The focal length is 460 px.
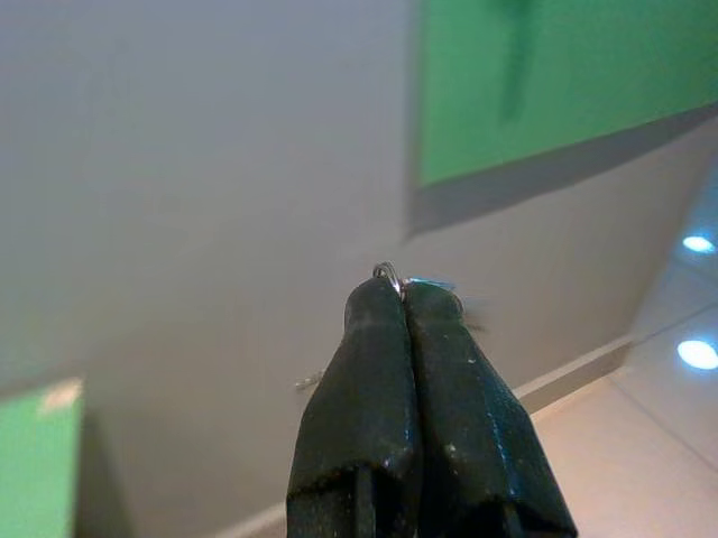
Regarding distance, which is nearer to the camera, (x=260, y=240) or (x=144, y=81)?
(x=144, y=81)

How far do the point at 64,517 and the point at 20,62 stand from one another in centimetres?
30.7

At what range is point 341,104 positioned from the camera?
407mm

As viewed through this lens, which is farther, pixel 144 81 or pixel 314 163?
pixel 314 163

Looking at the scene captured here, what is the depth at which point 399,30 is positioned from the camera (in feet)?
1.28

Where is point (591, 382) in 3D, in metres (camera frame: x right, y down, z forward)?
(0.493, 0.247, 0.980)

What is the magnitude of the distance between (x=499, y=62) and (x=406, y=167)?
0.14 metres

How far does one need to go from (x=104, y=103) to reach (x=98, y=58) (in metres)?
0.03

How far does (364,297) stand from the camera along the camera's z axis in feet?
0.29

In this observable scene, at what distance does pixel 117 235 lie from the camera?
0.38 meters

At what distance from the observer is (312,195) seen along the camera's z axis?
0.45 meters

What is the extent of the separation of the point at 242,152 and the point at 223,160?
0.02m

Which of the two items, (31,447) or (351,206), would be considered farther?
(351,206)

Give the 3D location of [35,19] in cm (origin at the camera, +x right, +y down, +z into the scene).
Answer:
(-20.1, -15.3, 28.1)

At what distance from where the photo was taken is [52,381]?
419 millimetres

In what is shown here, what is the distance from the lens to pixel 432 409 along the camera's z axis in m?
0.06

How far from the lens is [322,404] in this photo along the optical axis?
0.07m
